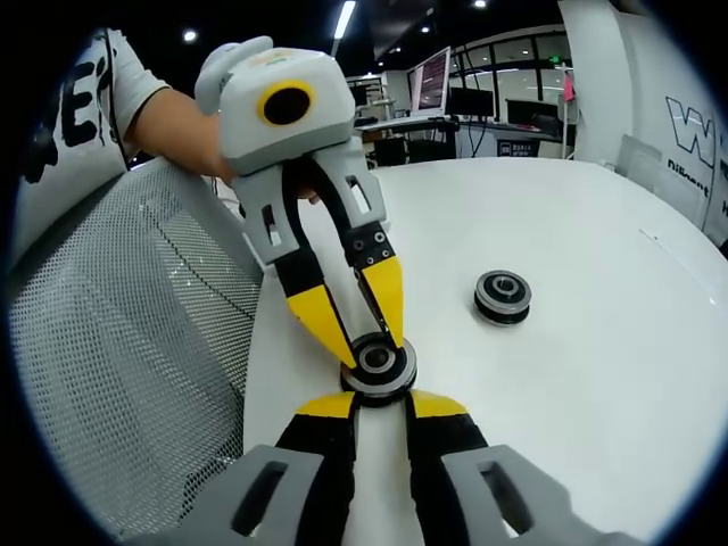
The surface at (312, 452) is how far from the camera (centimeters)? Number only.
6.2

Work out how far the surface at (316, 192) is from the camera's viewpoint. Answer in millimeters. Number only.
151

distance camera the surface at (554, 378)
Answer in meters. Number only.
0.108

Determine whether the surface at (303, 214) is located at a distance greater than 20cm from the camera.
yes

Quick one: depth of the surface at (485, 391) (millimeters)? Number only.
115

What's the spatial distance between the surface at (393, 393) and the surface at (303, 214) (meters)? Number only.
0.329

